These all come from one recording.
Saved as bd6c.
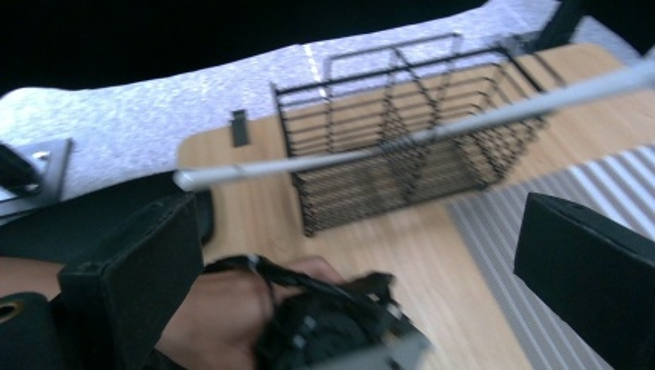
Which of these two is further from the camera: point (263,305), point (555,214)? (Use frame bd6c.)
point (263,305)
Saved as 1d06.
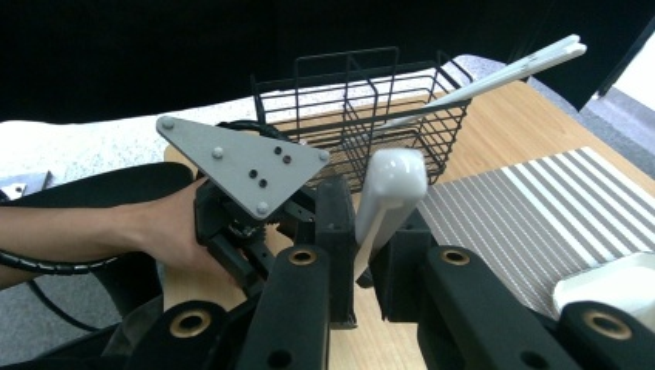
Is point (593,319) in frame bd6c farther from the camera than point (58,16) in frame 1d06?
no
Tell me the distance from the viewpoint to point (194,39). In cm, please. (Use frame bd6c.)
106 cm
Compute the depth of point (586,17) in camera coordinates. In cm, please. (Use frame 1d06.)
116 cm
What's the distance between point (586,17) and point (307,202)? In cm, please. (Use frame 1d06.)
142 cm
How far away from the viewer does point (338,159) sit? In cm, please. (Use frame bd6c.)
23 cm
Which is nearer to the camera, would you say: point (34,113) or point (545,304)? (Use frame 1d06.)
point (545,304)
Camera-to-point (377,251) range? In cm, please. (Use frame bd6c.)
33 cm
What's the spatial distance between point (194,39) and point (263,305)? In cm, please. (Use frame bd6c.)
107 cm
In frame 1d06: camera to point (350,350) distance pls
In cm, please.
29 cm
